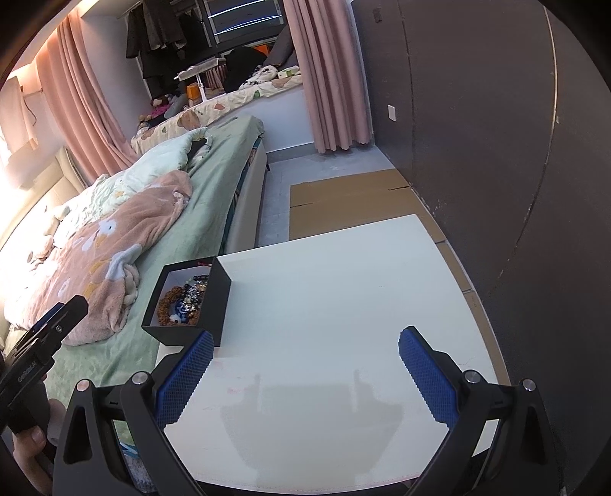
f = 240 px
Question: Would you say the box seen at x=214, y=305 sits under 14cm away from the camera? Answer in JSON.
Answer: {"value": false}

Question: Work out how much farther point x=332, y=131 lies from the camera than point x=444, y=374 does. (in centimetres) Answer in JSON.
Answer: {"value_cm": 139.3}

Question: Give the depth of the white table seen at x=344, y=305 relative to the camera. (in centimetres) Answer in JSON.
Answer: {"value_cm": 29.8}

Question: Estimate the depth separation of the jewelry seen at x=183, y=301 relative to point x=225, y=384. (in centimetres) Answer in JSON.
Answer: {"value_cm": 7.0}

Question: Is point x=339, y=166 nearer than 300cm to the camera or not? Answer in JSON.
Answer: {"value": true}

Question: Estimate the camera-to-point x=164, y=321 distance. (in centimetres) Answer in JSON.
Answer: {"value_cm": 28.1}

